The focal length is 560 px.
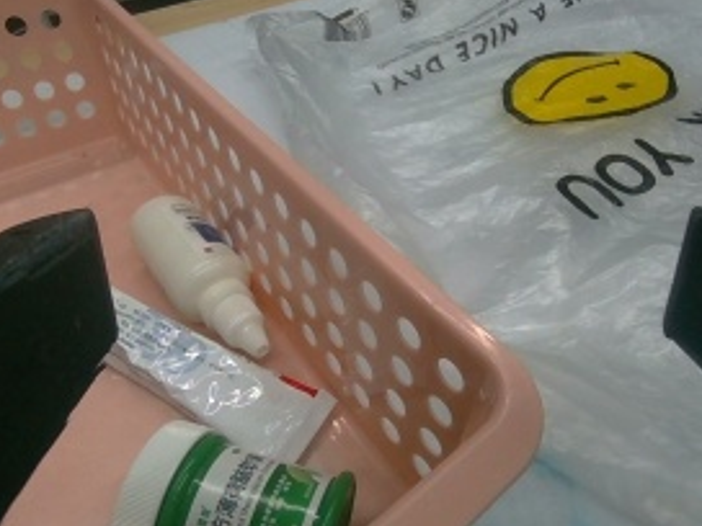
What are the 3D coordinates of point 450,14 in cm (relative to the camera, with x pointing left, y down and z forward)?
(-7.4, -18.5, 41.3)

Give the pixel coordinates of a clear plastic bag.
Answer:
[589,212]

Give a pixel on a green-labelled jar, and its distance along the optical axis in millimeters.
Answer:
(228,506), 139 millimeters

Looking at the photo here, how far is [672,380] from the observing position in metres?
0.21

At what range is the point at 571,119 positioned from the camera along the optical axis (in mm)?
324

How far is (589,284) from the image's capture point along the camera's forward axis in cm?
24.0

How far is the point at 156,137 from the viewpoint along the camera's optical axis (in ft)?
0.84

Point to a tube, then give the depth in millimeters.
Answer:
[202, 372], 194 millimeters

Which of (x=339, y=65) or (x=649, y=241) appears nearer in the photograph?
(x=649, y=241)

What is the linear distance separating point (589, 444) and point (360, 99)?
0.24 m

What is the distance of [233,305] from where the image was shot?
20.2 centimetres

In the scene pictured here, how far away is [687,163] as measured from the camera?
0.29 meters

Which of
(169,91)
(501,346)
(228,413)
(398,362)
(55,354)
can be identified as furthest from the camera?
(169,91)

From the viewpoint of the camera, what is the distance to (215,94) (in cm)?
19.0

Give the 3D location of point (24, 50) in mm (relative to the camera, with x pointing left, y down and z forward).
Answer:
(153, -100, 263)

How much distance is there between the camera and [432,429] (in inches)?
5.84

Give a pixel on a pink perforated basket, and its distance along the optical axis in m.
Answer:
(434,341), 0.131 m

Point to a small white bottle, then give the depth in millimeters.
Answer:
(194, 264), 208 millimeters

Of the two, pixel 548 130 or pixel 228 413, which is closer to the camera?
pixel 228 413

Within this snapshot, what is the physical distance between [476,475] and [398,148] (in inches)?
9.10

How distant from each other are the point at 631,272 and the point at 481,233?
0.221ft

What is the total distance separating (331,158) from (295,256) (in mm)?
137
